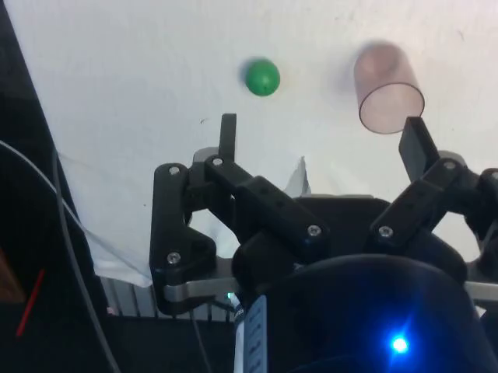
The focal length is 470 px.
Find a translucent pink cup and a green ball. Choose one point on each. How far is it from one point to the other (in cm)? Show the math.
Translucent pink cup: pixel (387, 90), depth: about 50.3 cm
Green ball: pixel (261, 77), depth: about 56.8 cm
Gap in the image plane: about 13.5 cm
Depth gap = 56.8 - 50.3 = 6.5 cm
Total distance = sqrt(gap in the image plane^2 + depth gap^2) = sqrt(13.5^2 + 6.5^2) = 15.0 cm
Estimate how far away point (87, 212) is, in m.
0.813
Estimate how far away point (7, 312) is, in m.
1.069
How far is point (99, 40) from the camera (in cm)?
57.6
